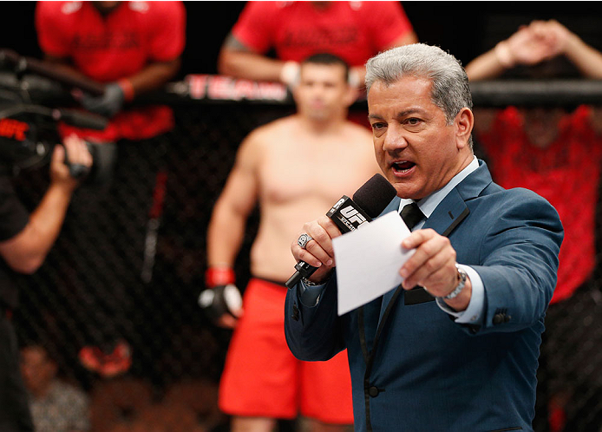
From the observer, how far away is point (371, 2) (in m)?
5.46

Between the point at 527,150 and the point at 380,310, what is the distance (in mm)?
2920

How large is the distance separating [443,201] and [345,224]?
304 mm

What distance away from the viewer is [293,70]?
17.0ft

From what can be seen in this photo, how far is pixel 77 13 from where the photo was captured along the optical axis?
17.8 ft

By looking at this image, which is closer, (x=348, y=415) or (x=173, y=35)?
(x=348, y=415)

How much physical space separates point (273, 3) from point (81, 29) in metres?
0.77

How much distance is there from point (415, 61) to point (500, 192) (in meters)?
0.26

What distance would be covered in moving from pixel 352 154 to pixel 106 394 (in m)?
1.77

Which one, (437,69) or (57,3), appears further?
(57,3)

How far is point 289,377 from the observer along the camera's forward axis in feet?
15.5

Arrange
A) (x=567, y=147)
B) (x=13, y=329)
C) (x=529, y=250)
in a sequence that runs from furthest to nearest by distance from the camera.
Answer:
(x=567, y=147), (x=13, y=329), (x=529, y=250)

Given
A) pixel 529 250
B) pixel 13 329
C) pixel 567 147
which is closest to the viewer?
pixel 529 250

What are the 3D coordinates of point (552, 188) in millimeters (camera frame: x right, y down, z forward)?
(927, -101, 5105)

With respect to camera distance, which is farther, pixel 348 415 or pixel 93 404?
pixel 93 404

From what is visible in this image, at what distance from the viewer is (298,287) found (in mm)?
2416

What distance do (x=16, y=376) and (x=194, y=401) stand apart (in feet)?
5.86

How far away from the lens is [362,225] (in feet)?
6.82

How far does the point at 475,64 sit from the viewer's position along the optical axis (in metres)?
5.32

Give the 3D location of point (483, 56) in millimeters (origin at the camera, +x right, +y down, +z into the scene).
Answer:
(706, -615, 5363)

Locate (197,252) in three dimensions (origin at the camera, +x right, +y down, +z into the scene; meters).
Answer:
(-0.46, 0.16, 6.10)

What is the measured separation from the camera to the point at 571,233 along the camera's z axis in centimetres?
507

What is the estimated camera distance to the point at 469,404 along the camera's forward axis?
2.17 m
